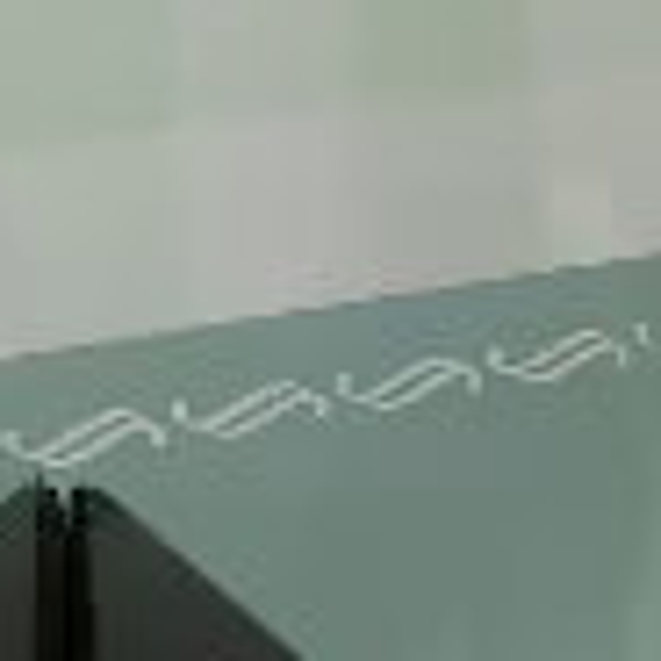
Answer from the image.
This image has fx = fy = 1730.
Q1. distance camera the point at (441, 621)
(A) 208mm
(B) 372mm
A1. B

Q2. Are the camera and the point at (635, 262) separated by more than 520mm?
(A) No
(B) Yes
A2. A

Q3. Say how far the point at (10, 290) is from the point at (413, 255).
(A) 83mm
(B) 42mm
A3. A

